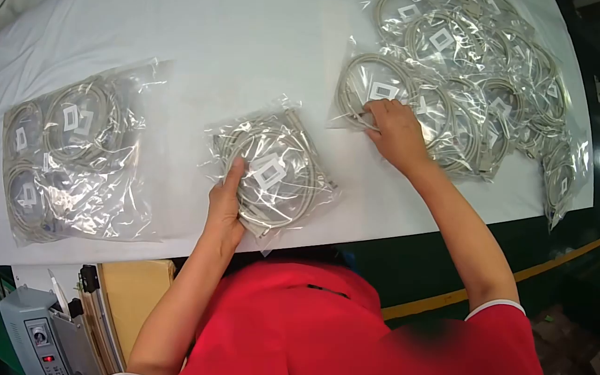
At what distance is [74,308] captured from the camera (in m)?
0.36

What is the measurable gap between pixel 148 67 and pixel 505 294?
0.59 meters

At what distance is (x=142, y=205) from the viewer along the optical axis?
0.38m

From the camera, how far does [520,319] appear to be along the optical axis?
204 mm

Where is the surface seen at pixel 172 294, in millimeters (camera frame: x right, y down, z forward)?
(-159, 129, 313)

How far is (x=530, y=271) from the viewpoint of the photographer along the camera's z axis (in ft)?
3.51

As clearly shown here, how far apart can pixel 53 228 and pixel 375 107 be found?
0.58 metres

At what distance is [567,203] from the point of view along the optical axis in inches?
20.93

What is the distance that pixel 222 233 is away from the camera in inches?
14.23

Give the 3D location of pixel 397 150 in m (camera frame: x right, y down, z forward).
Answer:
(0.135, -0.053, 0.380)

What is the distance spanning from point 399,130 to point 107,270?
1.920 feet

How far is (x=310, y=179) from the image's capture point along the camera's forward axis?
40.6 cm

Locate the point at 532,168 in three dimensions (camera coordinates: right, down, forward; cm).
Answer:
(56.1, -6.3, 52.8)

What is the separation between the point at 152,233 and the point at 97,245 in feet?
0.50

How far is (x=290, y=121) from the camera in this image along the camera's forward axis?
1.356 ft

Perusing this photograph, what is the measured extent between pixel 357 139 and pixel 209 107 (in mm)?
244

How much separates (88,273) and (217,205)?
0.33m

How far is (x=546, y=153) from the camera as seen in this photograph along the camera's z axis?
48.9 cm
